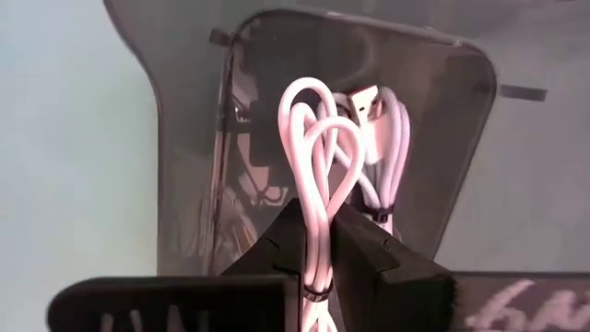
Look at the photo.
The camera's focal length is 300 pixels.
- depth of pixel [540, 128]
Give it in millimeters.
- 140 mm
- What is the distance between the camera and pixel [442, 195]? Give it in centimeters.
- 14.9 cm
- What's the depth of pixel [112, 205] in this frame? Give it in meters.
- 0.147 m
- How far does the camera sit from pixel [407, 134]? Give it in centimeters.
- 12.8 cm
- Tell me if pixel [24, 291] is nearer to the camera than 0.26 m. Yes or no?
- Yes
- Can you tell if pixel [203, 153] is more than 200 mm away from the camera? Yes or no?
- No
